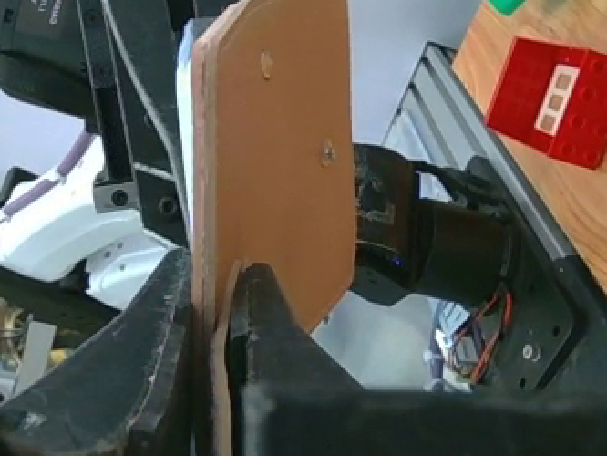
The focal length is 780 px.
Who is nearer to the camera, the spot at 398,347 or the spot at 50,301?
spot at 50,301

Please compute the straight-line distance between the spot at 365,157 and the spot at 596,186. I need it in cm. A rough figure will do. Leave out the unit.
13

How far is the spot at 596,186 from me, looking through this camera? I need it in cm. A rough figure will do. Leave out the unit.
46

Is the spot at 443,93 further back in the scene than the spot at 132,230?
Yes

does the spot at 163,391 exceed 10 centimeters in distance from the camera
No

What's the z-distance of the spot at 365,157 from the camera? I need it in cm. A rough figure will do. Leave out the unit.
47

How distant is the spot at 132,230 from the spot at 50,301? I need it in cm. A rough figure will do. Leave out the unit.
11

